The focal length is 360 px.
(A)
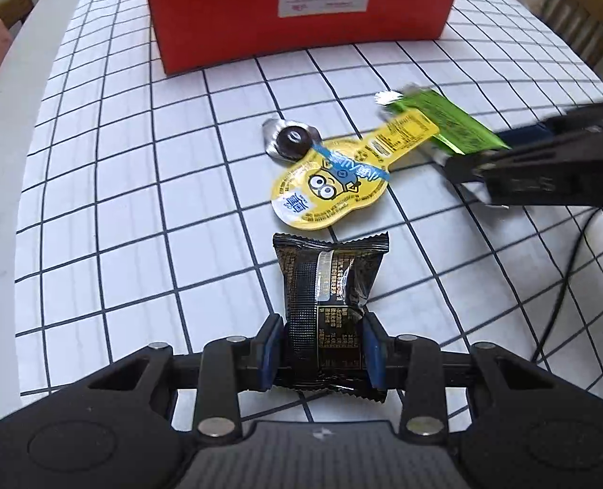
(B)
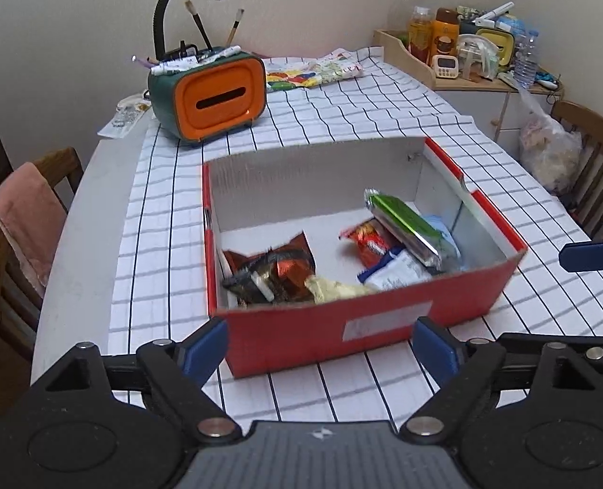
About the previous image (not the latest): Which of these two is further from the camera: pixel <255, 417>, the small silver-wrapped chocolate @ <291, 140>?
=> the small silver-wrapped chocolate @ <291, 140>
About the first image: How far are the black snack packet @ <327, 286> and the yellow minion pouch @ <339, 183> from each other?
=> My estimate is 7.8 centimetres.
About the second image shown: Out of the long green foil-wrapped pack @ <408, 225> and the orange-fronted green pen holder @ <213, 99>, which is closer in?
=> That's the long green foil-wrapped pack.
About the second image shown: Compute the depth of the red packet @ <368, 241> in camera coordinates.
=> Roughly 37.8 centimetres from the viewpoint.
